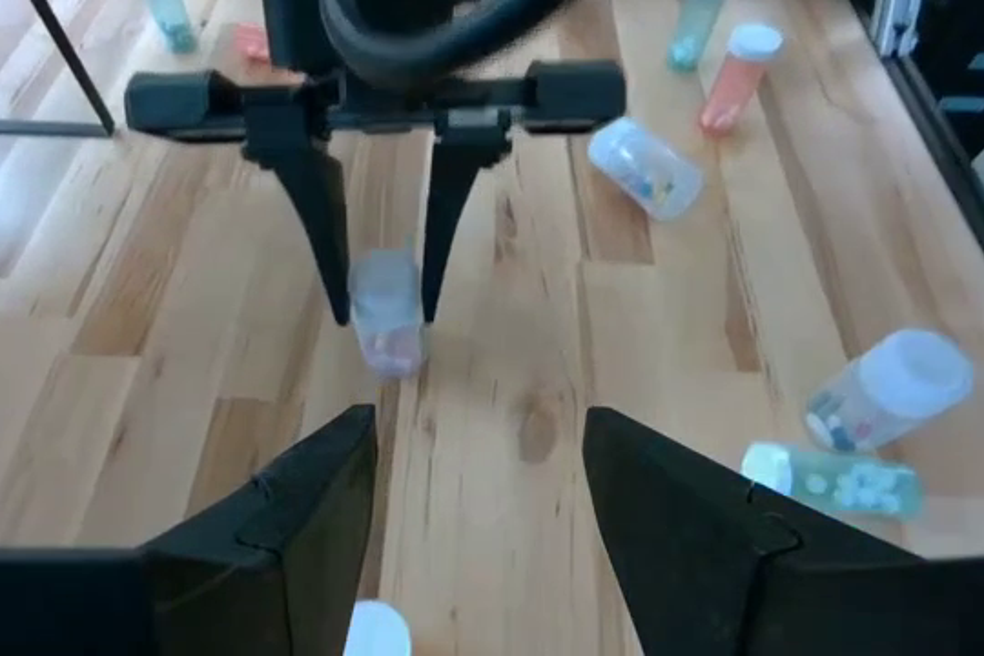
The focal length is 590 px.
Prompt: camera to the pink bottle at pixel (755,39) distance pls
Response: 32.6 centimetres

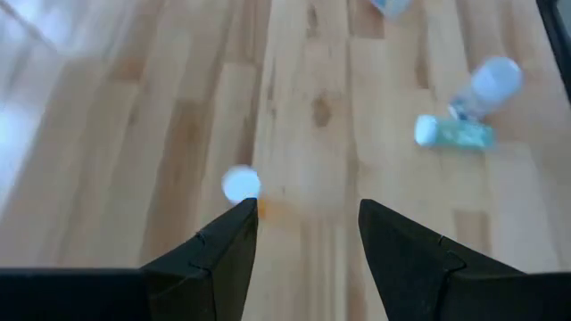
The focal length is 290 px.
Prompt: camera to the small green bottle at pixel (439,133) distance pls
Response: 25.8 centimetres

